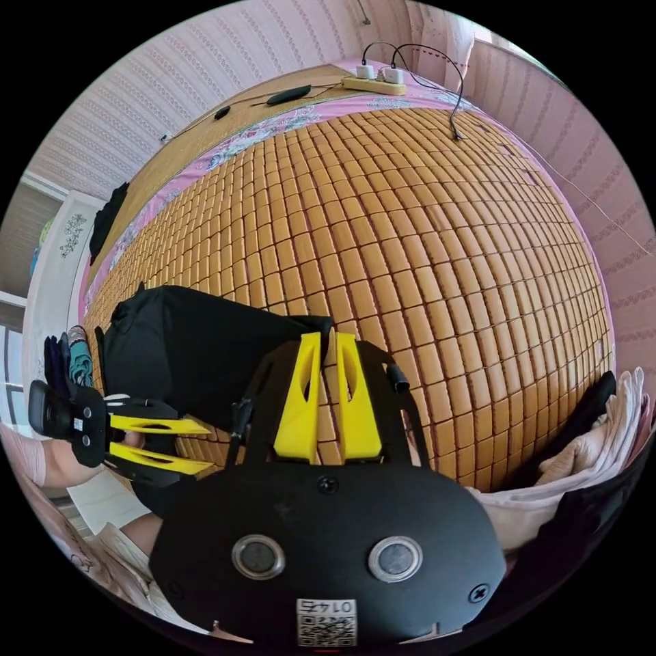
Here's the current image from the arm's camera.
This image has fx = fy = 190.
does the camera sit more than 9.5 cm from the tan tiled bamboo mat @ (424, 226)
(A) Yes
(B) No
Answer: (A)
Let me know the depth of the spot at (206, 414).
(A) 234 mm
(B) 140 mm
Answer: (A)
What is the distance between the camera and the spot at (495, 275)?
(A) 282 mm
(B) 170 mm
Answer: (B)
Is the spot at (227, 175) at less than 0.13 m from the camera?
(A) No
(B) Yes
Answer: (A)
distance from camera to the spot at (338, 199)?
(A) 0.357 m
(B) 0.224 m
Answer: (B)
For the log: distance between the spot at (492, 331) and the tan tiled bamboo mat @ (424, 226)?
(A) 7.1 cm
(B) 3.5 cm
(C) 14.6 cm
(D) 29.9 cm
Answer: (C)
